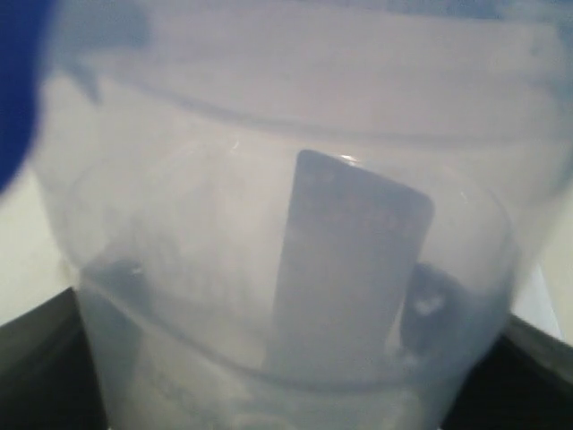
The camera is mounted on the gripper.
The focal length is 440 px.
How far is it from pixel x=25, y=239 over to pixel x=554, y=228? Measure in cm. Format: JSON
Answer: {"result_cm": 33.0}
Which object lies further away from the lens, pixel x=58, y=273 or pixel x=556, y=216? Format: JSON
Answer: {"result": "pixel x=556, y=216"}
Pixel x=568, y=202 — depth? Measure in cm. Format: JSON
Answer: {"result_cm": 31.6}
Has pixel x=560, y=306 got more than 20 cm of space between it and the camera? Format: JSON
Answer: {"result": true}
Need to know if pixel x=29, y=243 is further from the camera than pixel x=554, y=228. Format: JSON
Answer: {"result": false}
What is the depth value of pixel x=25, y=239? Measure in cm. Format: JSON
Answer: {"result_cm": 25.4}
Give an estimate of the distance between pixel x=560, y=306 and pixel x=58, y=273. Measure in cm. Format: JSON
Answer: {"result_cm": 26.5}
